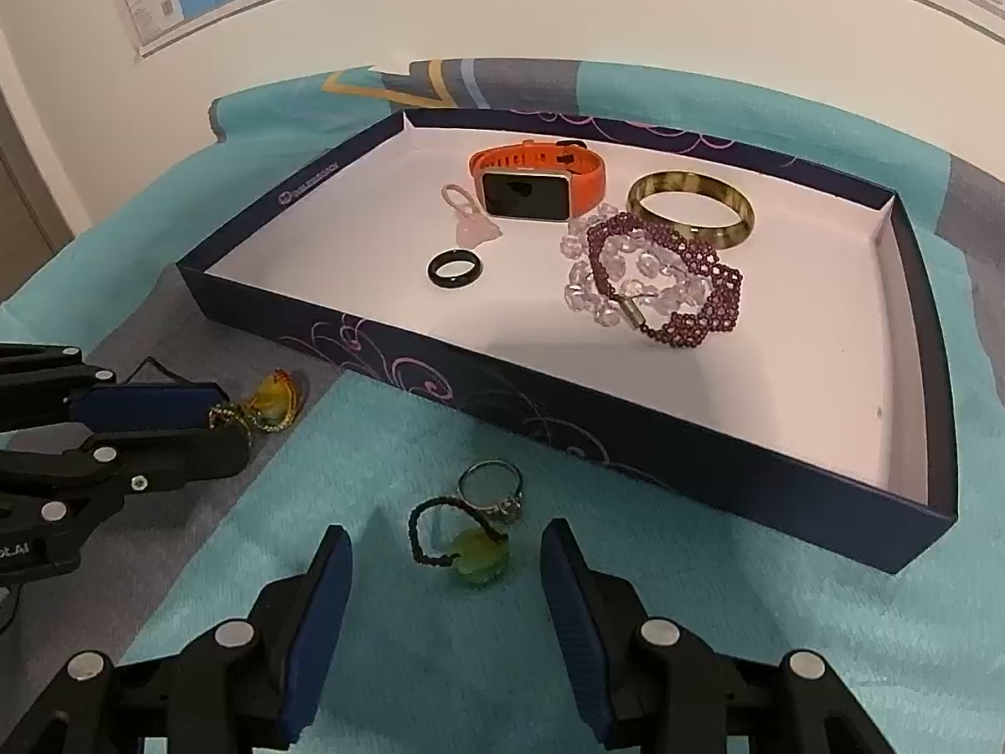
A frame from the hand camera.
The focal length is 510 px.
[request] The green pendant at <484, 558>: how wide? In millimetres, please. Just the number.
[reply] 13
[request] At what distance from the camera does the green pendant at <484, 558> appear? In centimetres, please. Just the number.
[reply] 12.4
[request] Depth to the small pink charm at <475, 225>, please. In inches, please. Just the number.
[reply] 9.0
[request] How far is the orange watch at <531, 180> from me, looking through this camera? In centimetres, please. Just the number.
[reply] 21.1
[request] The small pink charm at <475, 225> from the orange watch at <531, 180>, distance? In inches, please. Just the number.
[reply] 1.4
